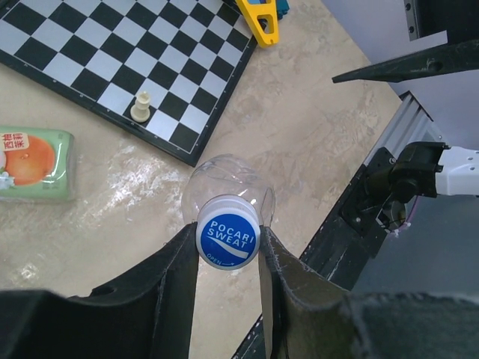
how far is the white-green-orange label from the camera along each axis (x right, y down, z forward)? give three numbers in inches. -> [-9.1, -1.6, 11.5]
